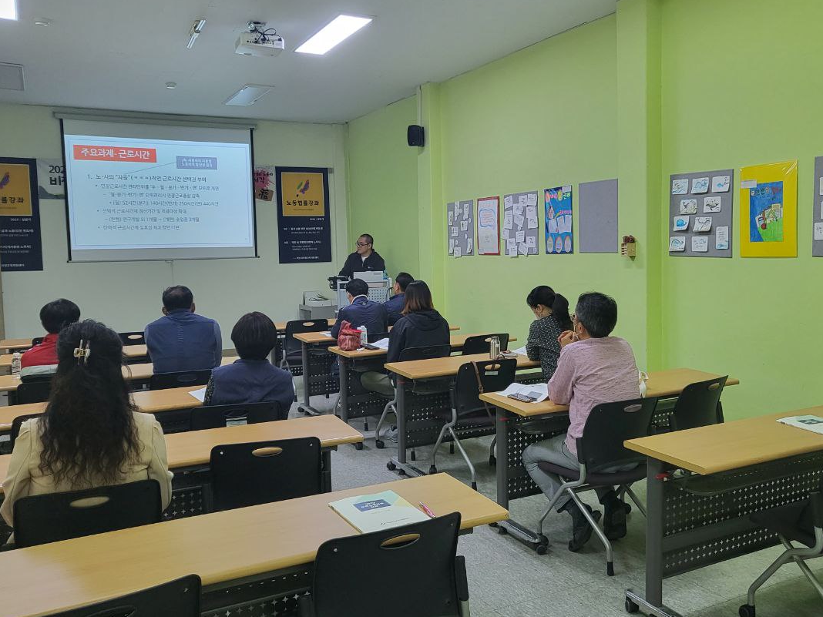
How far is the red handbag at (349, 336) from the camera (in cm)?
537.5
